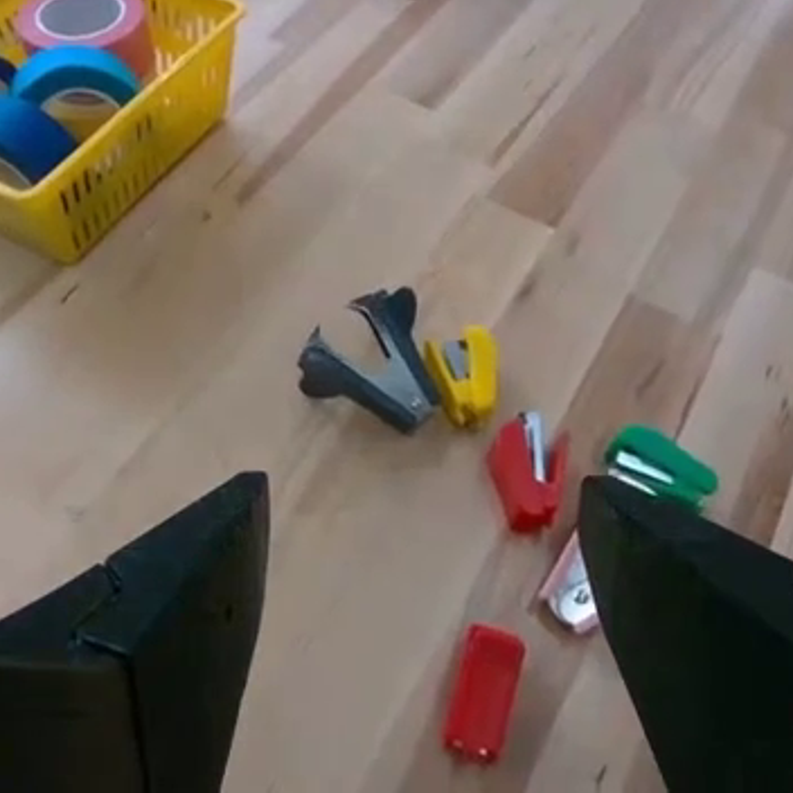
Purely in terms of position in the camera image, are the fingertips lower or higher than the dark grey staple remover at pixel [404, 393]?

Lower

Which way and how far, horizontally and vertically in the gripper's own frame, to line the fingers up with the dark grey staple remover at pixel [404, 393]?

Right: 0.006 meters, down: 0.040 meters

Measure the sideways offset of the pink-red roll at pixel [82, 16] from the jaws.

Left: 0.143 meters

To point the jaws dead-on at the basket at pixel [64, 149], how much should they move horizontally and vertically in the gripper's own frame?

Left: 0.132 meters, up: 0.048 meters

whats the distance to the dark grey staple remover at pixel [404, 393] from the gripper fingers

0.174 meters

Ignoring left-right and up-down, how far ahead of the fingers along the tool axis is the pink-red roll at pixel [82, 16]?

0.286 meters

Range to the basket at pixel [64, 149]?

0.296 meters

